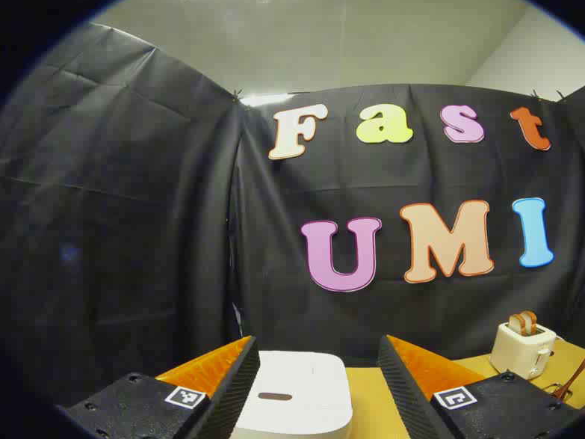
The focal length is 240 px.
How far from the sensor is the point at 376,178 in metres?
0.805

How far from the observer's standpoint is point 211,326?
768 millimetres

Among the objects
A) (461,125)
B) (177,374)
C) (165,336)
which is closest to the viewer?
(177,374)

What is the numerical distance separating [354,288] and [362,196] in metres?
0.364

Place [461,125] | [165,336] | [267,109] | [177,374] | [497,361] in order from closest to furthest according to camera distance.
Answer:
[177,374]
[497,361]
[165,336]
[461,125]
[267,109]

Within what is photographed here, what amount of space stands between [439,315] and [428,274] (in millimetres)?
170

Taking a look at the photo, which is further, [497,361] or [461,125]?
[461,125]

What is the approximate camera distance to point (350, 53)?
116.9 centimetres

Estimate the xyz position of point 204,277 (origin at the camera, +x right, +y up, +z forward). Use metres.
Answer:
(-0.325, -0.230, 0.804)

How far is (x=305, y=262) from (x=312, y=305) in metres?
0.177

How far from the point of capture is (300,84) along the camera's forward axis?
1.227m

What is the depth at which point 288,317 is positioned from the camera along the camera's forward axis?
81.8cm

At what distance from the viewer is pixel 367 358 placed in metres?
0.676

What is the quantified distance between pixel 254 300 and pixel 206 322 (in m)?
0.216

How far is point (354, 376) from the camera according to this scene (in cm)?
56.4

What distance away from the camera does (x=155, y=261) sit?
626 mm

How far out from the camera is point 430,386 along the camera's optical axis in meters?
0.066

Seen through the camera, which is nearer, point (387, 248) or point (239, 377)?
point (239, 377)

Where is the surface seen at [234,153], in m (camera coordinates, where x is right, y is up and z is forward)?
(-0.263, 0.335, 1.018)

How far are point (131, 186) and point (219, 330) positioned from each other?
64.0 centimetres

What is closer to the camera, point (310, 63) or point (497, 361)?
point (497, 361)

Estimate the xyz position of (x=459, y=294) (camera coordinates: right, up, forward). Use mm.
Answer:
(543, -275, 606)

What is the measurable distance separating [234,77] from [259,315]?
4.943ft
